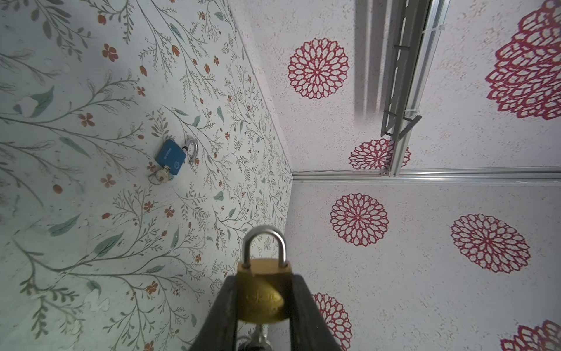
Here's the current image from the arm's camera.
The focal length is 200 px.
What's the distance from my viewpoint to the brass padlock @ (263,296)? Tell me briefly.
Its depth is about 7.6 cm.
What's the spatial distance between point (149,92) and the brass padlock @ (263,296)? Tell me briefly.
~28.8 cm
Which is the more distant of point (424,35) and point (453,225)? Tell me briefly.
Point (453,225), by depth.
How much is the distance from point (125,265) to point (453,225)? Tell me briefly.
88.9 cm or so.
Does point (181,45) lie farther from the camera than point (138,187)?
Yes
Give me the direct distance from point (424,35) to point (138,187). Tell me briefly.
Roughly 60.3 cm in a straight line.
